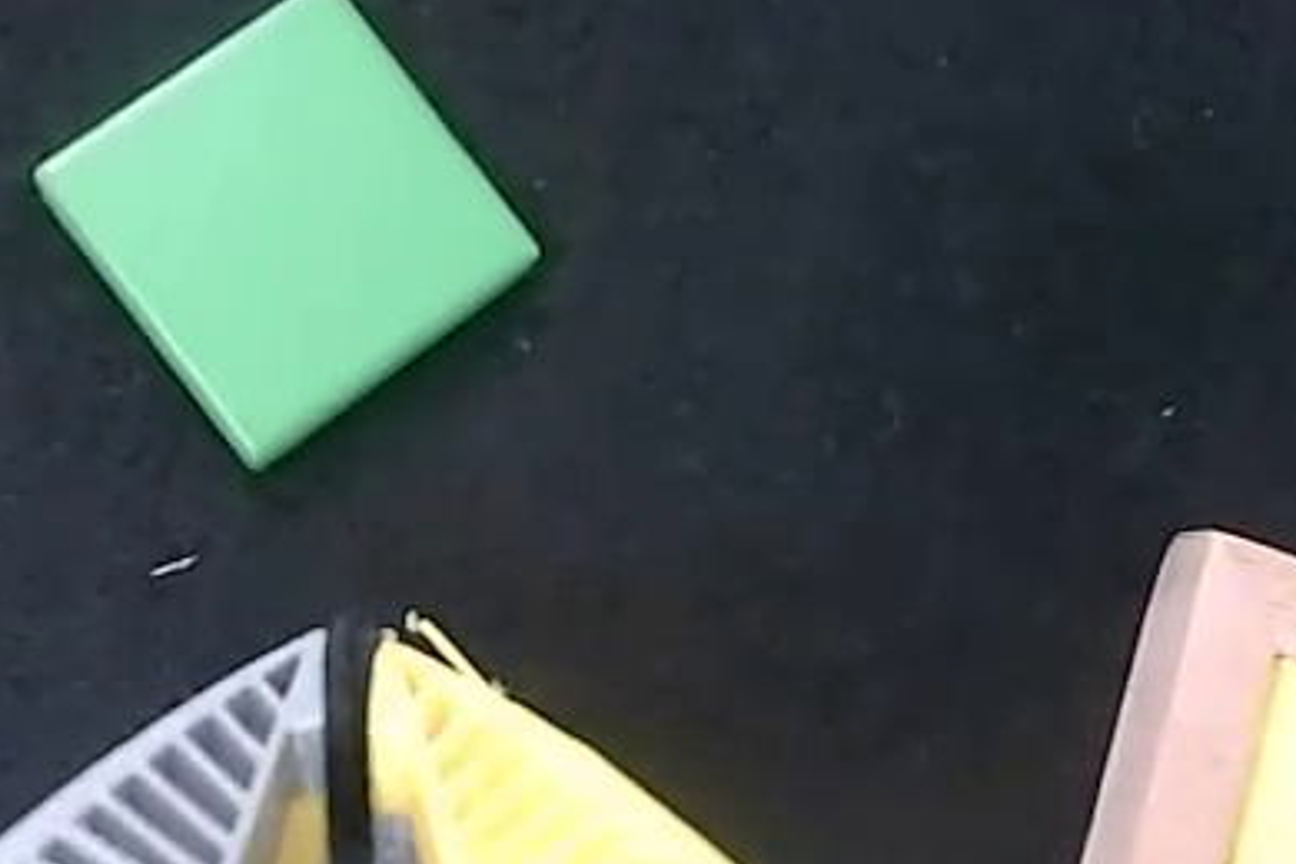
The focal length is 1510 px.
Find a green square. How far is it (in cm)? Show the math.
Position in the image: (287, 220)
Endpoints: (176, 70), (401, 370)
Size in the image = √((401 - 176)² + (370 - 70)²) = 375 px
Actual size ≈ 3.6 cm
Distance from the camera = focal length × actual size / size in the image = 1510 × 3.6 / 375 = 14.5 cm
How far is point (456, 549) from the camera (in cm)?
14.9
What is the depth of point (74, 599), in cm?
14.5
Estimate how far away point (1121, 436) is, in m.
0.158
